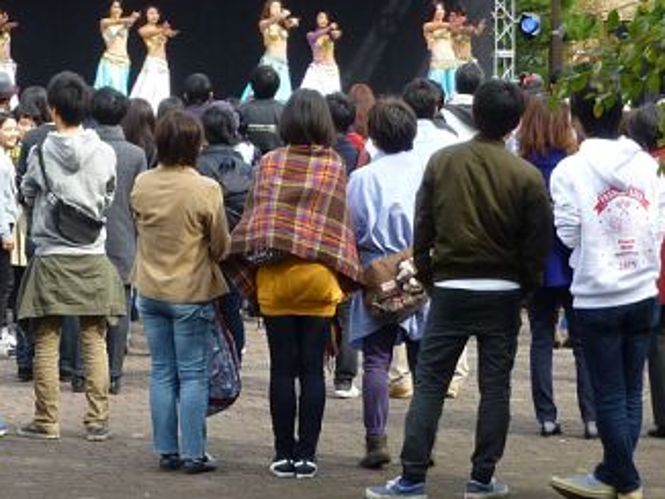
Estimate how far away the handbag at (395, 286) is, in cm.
1090.0
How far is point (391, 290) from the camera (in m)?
10.825
